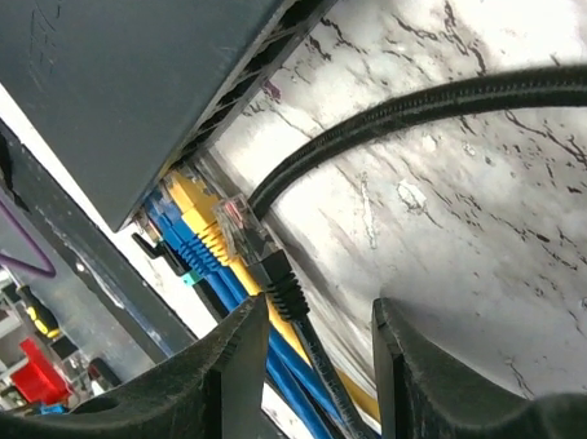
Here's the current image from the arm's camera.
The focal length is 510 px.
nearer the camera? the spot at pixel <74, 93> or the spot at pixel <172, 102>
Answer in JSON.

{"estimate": "spot at pixel <172, 102>"}

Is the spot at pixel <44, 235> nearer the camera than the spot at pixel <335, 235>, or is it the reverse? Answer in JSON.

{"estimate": "spot at pixel <335, 235>"}

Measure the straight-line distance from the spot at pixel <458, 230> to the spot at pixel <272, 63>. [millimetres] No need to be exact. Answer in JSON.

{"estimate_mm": 55}

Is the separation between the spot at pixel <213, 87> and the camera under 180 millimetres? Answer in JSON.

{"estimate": true}

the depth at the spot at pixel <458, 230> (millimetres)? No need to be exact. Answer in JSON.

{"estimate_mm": 111}

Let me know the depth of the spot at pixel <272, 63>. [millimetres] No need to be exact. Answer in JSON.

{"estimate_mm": 112}

